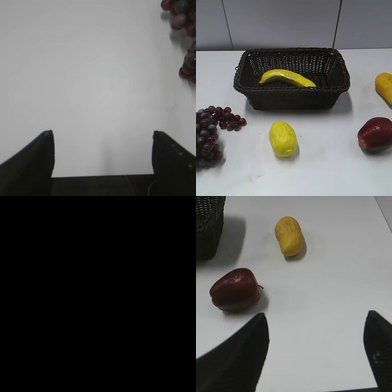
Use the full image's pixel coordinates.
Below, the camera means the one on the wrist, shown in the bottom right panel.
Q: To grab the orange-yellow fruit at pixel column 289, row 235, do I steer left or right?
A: left
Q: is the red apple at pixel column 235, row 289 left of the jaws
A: Yes
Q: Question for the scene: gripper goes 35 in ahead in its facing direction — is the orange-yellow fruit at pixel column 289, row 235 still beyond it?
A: No
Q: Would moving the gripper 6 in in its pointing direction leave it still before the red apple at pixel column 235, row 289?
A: Yes
